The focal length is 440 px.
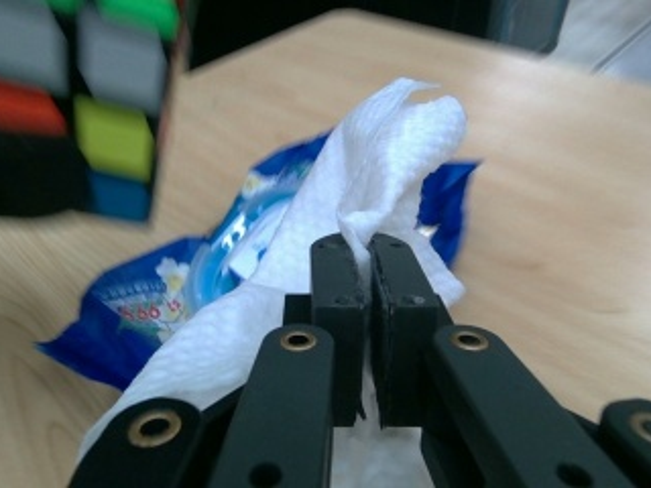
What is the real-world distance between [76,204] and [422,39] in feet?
1.461

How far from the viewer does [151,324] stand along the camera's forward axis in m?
0.184

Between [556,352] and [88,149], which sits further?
[556,352]

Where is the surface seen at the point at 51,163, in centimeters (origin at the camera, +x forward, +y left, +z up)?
(9.5, 6.0, 1.7)

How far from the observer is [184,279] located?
208 mm

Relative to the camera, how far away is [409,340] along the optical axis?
75mm

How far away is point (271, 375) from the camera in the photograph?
0.201 feet

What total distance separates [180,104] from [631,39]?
223.8cm

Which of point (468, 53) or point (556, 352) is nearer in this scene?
point (556, 352)

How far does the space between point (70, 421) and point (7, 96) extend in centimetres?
15.8

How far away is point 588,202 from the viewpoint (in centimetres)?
27.1

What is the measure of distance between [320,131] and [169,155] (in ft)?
0.395

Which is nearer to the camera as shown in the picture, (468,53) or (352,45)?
(468,53)

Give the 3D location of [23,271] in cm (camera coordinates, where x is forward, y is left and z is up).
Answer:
(26.6, 18.4, -1.7)

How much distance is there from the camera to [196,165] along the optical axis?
332mm

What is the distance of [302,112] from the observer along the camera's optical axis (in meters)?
0.376

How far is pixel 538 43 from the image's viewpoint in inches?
64.58

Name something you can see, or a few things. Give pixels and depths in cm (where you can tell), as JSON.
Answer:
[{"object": "wipe", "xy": [379, 153]}, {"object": "packet", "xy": [155, 295], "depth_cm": 19.7}]
